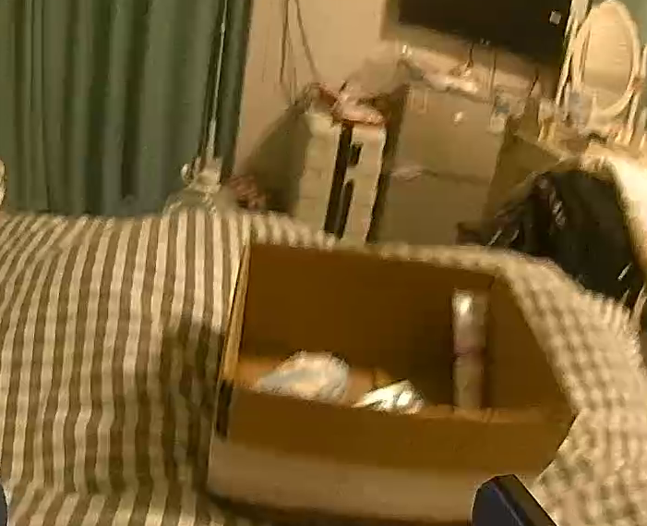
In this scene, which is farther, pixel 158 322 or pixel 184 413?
pixel 158 322

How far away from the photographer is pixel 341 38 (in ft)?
6.84

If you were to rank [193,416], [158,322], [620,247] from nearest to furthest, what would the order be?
1. [193,416]
2. [158,322]
3. [620,247]

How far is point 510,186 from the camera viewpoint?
6.952ft

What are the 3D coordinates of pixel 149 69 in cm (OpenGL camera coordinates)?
(-65.5, 76.9, -206.4)

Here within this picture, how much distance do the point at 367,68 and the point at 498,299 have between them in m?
1.86

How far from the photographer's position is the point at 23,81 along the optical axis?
76.14 inches

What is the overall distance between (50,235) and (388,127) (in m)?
1.53

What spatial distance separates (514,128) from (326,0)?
90.9 cm

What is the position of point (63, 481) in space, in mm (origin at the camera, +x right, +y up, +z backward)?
(-173, -146, -333)

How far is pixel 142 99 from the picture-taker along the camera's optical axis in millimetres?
2101

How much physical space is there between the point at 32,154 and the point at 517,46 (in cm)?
202.3

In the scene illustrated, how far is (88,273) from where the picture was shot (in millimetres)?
459

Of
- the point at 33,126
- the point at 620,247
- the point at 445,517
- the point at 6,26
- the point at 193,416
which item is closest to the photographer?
the point at 445,517

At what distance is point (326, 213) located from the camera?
6.302 ft

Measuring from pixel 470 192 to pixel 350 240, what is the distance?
1.594 ft

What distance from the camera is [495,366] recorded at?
437mm

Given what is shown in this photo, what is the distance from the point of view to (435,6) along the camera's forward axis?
2.03 m

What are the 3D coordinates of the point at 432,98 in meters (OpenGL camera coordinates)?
(0.381, 0.560, -1.867)

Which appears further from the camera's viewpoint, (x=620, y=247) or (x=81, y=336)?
(x=620, y=247)

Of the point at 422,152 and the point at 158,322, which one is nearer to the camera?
the point at 158,322

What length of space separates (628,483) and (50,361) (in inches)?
17.98

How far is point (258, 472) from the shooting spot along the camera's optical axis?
0.31 metres
